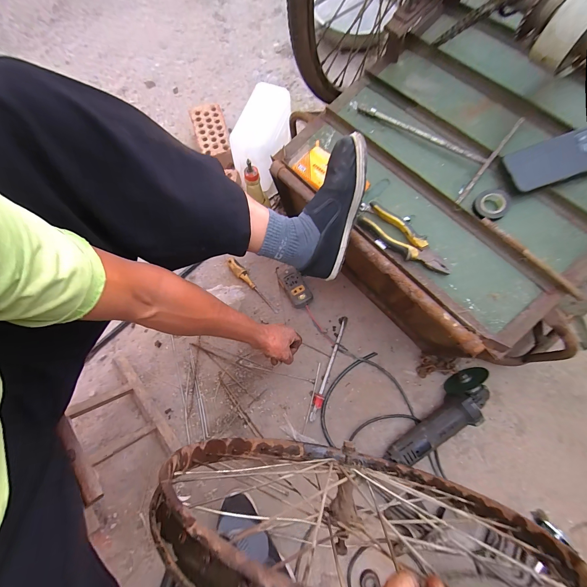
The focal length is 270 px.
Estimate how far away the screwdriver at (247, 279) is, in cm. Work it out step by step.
Edge pixels: (227, 263), (276, 311)
Real span parallel to the image plane ≈ 19.5 cm
Apparent span = √((276 - 227)² + (311 - 263)²) = 69 px
Depth = focal length · real span / apparent span = 270 · 19.5 / 69 = 76.3 cm
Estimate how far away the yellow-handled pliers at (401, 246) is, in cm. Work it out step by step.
Edge pixels: (361, 206), (448, 275)
Real span parallel to the image plane ≈ 20.9 cm
Apparent span = √((448 - 361)² + (275 - 206)²) = 111 px
Depth = focal length · real span / apparent span = 270 · 20.9 / 111 = 50.8 cm
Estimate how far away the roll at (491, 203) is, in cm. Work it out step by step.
Edge pixels: (472, 205), (509, 205)
Real span parallel to the image plane ≈ 7.0 cm
Apparent span = 509 - 472 = 37 px
Depth = focal length · real span / apparent span = 270 · 7.0 / 37 = 51.1 cm
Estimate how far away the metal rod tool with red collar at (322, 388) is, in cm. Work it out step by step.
Edge pixels: (343, 316), (311, 421)
Real span parallel to the image plane ≈ 28.5 cm
Apparent span = √((343 - 311)² + (421 - 316)²) = 110 px
Depth = focal length · real span / apparent span = 270 · 28.5 / 110 = 70.0 cm
